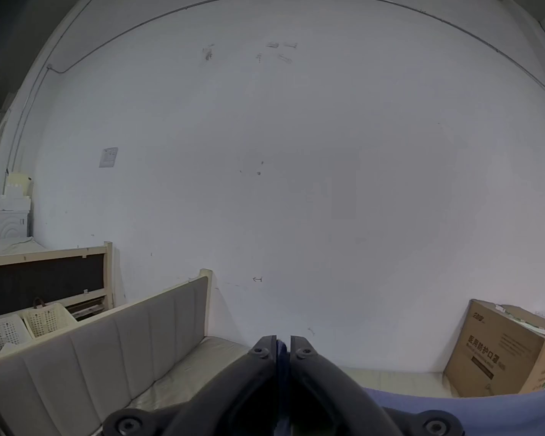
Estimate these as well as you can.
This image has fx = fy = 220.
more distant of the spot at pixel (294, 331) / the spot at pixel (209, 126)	The spot at pixel (209, 126).
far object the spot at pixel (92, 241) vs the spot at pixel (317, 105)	The spot at pixel (92, 241).
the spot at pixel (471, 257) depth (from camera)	84.7 centimeters.
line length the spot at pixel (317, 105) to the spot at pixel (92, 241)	186.0 centimeters.
